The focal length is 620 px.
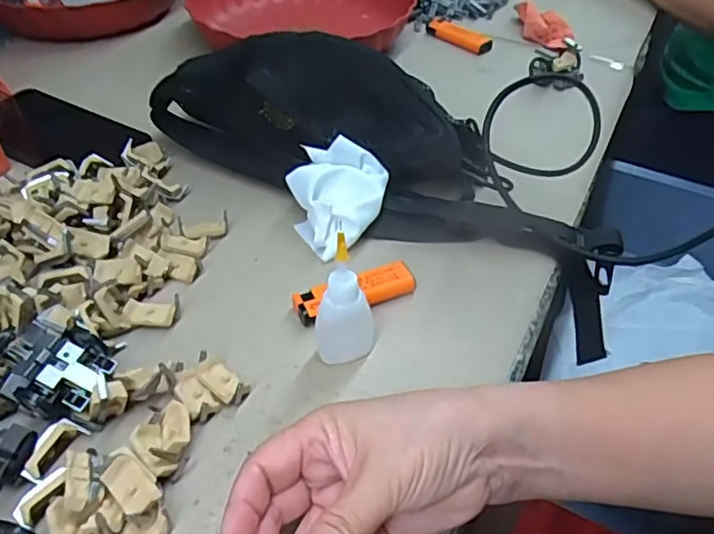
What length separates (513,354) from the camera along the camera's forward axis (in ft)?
1.27

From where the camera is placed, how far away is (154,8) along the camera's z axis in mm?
724

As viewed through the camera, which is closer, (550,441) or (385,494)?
(385,494)

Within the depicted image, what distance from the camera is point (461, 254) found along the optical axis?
17.67 inches

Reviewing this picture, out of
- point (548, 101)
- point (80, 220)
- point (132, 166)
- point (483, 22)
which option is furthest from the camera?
point (483, 22)

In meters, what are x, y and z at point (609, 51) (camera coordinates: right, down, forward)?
(0.282, -0.240, 0.688)

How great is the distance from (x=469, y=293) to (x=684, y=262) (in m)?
0.49

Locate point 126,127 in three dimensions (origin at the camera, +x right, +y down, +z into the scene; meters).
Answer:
(-0.207, -0.126, 0.555)

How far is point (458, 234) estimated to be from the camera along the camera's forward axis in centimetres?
45.4

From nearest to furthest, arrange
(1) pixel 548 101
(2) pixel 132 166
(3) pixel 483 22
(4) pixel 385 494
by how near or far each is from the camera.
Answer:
(4) pixel 385 494, (2) pixel 132 166, (1) pixel 548 101, (3) pixel 483 22

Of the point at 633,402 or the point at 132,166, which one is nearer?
the point at 633,402

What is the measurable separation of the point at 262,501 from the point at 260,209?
0.27m

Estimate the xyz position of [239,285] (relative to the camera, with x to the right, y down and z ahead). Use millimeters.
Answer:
(-81, 13, 427)

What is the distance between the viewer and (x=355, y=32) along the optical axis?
764 mm

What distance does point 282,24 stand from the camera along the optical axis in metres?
0.79

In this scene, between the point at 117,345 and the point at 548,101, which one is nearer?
the point at 117,345

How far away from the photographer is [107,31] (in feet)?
2.30

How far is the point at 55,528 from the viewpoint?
0.29m

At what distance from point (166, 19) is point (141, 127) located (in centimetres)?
25.9

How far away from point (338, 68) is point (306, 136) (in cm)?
5.8

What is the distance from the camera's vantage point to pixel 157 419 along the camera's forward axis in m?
0.34

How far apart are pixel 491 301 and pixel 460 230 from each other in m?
0.06

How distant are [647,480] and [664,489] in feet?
0.04
